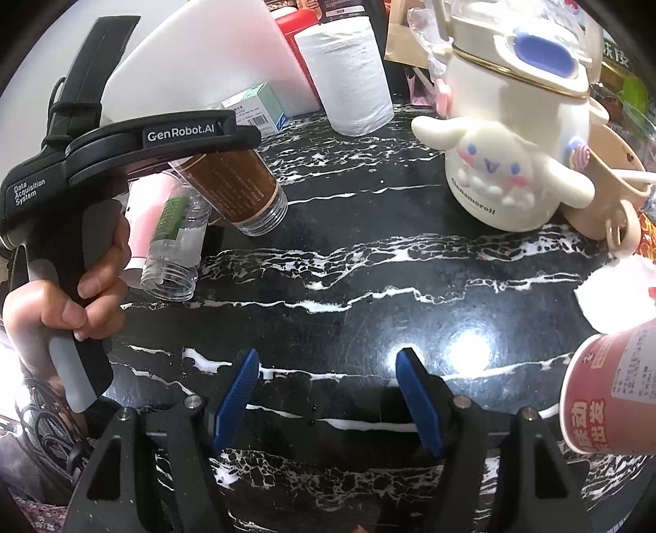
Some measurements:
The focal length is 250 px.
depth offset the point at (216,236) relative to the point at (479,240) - 10 cm
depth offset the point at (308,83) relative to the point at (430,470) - 15 cm
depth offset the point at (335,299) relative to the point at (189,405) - 11 cm
